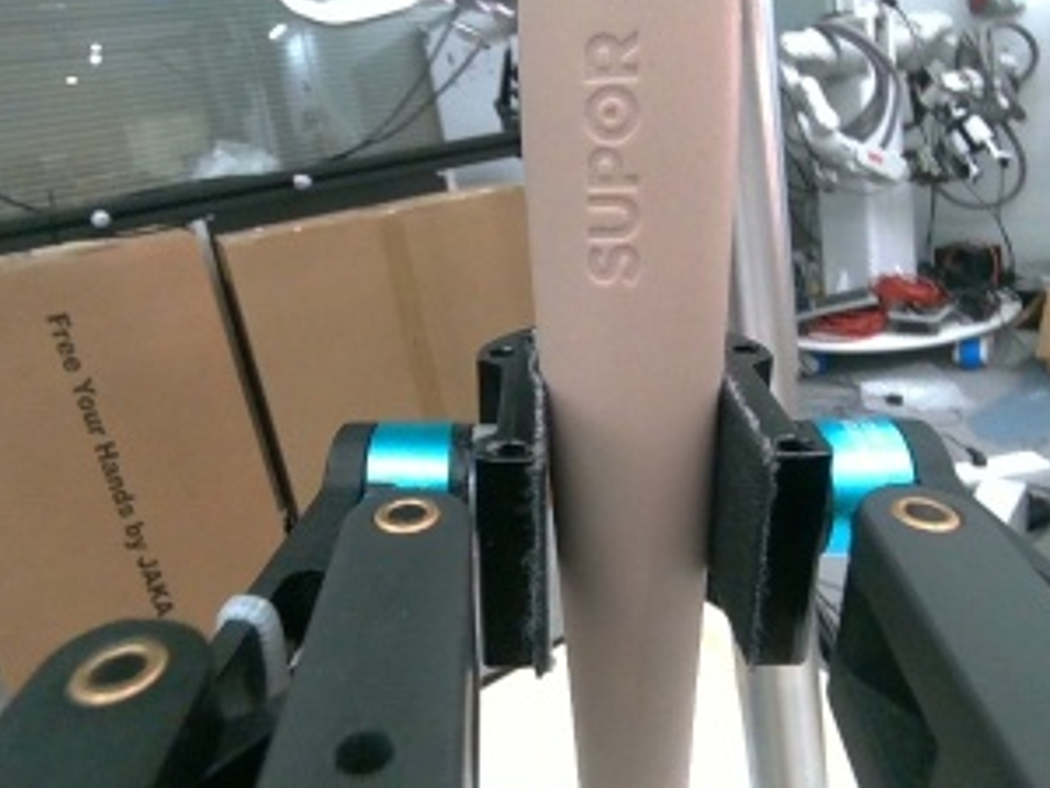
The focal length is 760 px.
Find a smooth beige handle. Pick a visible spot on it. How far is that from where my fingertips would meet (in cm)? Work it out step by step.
Where the fingertips would meet: pixel (600, 410), depth ≈ 11.2 cm
Smooth beige handle: pixel (628, 12), depth ≈ 7.6 cm
Ahead = object depth - fingertip depth = 7.6 - 11.2 = -3.6 cm
Right of the fingertips ≈ 0.0 cm
Down from the fingertips ≈ -4.2 cm
Distance = sqrt(ahead^2 + right^2 + down^2) = sqrt((-3.6)^2 + 0.0^2 + (-4.2)^2) = 5.5 cm
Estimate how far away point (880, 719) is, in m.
0.066
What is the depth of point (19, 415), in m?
1.518
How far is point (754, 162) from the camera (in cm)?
12.4
